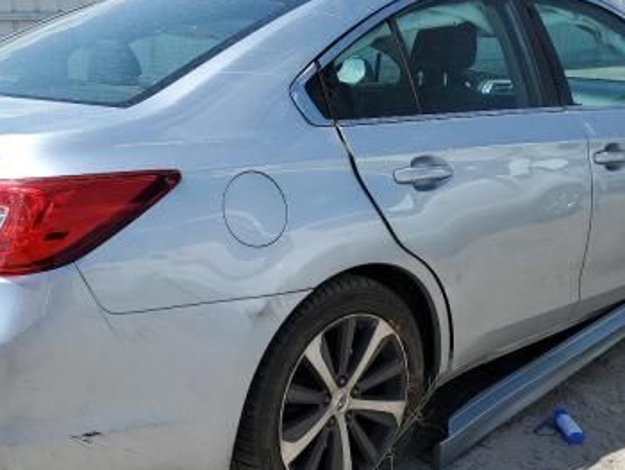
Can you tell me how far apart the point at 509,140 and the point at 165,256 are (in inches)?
57.4

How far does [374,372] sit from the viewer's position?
120 inches

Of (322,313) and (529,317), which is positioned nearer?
(322,313)

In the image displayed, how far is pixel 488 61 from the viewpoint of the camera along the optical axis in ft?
11.6

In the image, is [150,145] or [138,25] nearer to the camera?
[150,145]

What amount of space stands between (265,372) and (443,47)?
138 cm

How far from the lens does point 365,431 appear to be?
3.10 meters

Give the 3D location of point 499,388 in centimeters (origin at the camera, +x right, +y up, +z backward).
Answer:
(67, -55, -357)

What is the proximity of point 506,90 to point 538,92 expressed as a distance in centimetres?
17

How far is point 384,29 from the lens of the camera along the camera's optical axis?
10.4ft

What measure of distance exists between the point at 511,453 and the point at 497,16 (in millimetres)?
1555

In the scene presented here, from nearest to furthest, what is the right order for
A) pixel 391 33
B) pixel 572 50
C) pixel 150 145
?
pixel 150 145
pixel 391 33
pixel 572 50

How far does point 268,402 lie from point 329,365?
0.92 ft

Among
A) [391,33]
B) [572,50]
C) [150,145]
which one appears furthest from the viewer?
[572,50]

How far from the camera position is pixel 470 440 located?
3424 millimetres

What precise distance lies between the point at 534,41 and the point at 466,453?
151 centimetres

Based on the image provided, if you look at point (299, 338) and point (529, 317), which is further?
point (529, 317)

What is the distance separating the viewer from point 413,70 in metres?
3.22

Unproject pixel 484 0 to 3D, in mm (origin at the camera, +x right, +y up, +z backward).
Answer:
(609, 827, -3598)

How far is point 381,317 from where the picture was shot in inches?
117

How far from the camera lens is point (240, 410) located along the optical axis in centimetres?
259

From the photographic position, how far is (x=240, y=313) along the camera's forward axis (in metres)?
2.51

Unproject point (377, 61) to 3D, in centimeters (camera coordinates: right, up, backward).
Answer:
(20, 53, -309)
